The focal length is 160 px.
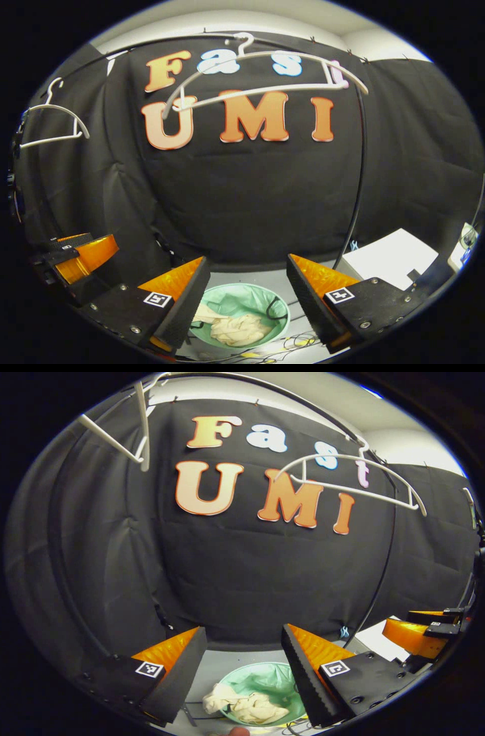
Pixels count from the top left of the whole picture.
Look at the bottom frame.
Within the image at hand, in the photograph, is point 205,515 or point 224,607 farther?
point 224,607

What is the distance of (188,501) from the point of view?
0.691 meters

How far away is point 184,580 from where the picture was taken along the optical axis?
83.2 centimetres

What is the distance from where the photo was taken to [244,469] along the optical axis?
0.644 metres

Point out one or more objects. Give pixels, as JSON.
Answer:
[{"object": "pale green bag", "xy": [274, 680]}]

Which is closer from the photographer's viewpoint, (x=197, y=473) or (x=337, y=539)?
(x=197, y=473)

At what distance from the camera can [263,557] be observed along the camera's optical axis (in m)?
0.792

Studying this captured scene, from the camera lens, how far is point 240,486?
673 mm

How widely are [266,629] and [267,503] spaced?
2.864ft

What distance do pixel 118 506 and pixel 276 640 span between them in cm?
135.1

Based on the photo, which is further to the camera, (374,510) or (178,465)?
(374,510)

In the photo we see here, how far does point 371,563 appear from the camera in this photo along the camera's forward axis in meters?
0.842

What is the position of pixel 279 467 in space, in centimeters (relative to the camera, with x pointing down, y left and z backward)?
(-46.2, -17.1, -64.9)

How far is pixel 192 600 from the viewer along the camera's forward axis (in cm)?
87.0

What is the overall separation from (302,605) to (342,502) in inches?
28.76

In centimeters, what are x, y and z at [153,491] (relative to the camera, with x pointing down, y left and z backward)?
(-36.4, 44.8, -67.6)

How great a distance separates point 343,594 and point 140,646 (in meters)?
1.290

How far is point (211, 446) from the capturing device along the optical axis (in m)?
0.598
